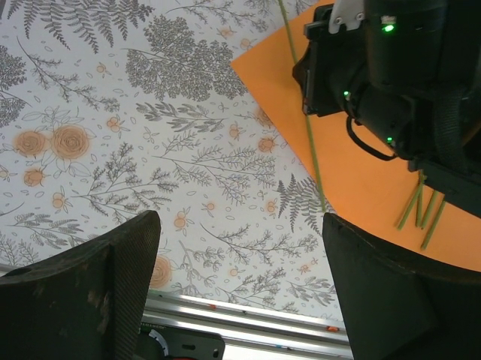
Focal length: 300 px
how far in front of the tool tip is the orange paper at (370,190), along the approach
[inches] 7.0 inches
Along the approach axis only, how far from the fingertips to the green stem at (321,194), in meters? 0.163 meters
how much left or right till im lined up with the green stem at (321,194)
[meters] 0.110 meters right
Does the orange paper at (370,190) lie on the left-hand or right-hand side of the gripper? right
